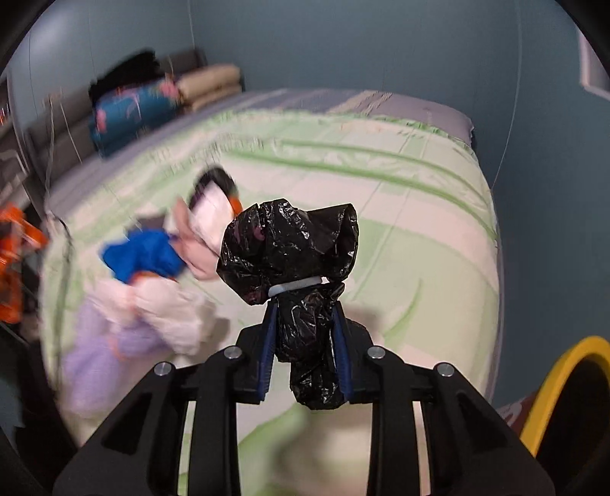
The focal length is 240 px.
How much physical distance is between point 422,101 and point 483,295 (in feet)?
4.266

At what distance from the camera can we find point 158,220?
0.951ft

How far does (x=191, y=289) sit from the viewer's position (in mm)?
229

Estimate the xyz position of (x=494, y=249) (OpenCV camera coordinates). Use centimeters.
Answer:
(26.5, 0.1, 25.1)

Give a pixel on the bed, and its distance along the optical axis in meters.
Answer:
(419, 237), 0.231 meters

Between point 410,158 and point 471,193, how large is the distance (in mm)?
122

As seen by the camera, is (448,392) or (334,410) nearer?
(448,392)

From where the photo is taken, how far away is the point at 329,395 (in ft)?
0.313

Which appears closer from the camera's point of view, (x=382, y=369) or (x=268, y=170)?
(x=382, y=369)

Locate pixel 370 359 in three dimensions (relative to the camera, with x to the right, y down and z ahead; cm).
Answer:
(2.2, 3.8, 7.1)

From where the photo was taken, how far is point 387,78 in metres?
1.121

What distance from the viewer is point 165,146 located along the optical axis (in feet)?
2.175

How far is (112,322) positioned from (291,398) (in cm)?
15.9

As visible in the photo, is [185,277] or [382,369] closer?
[382,369]

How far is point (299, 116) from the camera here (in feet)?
2.073

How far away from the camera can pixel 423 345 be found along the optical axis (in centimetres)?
15.4

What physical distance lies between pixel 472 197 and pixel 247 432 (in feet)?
1.321

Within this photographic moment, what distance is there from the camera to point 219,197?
262 mm
